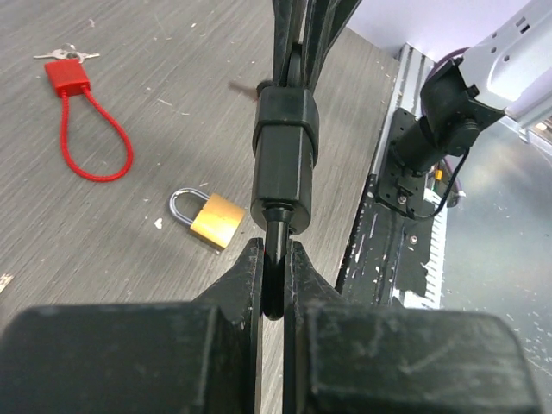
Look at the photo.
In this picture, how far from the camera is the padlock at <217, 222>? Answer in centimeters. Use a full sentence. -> The z-distance from the camera to the padlock at <217, 222> is 32.7cm.
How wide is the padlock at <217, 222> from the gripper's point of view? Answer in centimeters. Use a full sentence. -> From the image, the width of the padlock at <217, 222> is estimated at 4.3cm.
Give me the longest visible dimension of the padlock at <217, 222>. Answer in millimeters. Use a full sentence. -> The length of the padlock at <217, 222> is about 74mm.
